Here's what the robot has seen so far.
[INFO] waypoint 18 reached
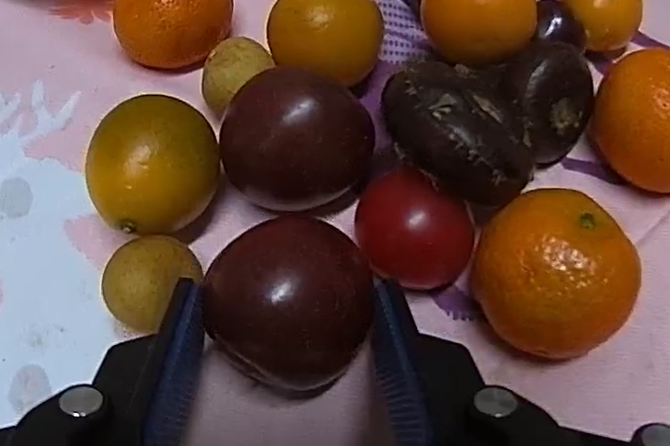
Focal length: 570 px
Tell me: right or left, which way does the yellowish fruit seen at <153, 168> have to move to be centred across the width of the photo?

Right

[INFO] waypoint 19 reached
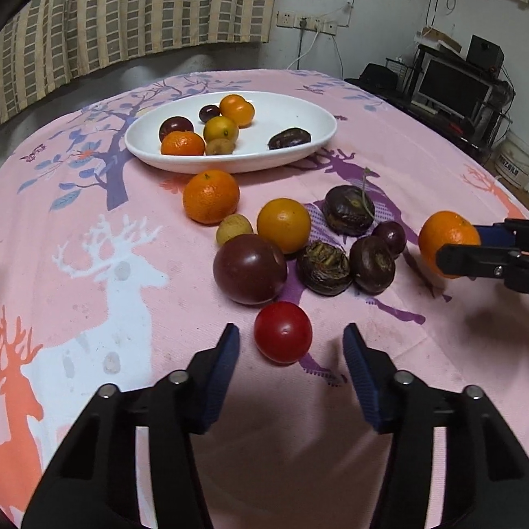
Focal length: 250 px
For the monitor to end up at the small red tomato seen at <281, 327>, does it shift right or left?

Left

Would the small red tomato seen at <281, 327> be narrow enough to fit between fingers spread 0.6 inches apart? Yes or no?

No

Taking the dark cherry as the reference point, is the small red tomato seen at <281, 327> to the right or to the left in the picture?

Right

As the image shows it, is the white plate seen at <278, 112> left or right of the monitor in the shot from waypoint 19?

Left

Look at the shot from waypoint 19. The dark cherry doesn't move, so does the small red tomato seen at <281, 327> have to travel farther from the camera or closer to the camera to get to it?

Farther

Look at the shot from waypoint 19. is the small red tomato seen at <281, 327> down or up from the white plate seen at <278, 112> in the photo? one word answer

Down

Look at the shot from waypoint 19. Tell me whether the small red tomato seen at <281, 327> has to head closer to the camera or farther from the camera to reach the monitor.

Farther

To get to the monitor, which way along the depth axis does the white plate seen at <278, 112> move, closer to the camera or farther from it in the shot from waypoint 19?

Farther

